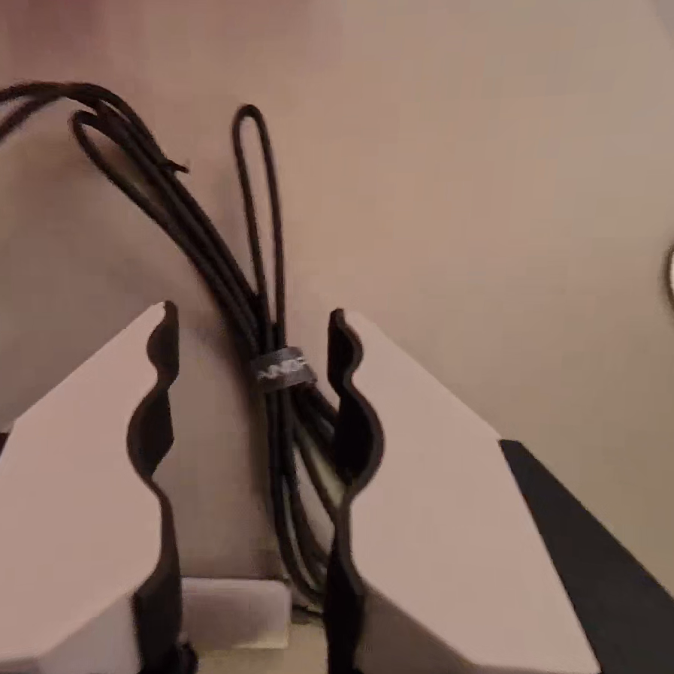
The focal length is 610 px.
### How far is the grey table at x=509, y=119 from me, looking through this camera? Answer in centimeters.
about 27.9cm

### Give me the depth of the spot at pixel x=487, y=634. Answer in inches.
about 2.6in

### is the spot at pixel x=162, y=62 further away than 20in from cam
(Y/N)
N

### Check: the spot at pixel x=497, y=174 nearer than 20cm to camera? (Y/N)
N

